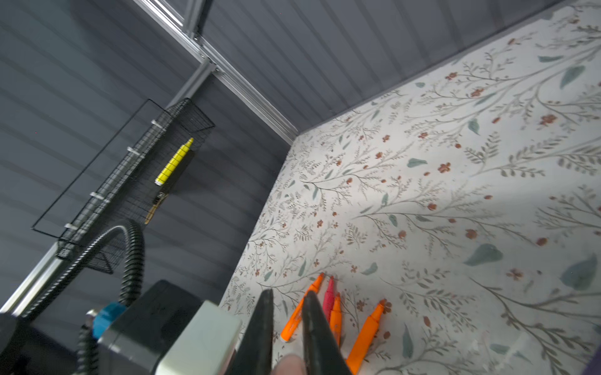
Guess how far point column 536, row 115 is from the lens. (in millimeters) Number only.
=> 253
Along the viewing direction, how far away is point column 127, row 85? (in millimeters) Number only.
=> 561
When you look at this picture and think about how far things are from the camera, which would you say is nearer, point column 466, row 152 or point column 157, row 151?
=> point column 466, row 152
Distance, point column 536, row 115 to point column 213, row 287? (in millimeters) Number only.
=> 737
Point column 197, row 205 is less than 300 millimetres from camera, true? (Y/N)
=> N.
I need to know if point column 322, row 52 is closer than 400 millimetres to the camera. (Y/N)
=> N.
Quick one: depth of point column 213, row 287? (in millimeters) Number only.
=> 621
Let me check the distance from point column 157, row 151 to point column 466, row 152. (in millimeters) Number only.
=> 670
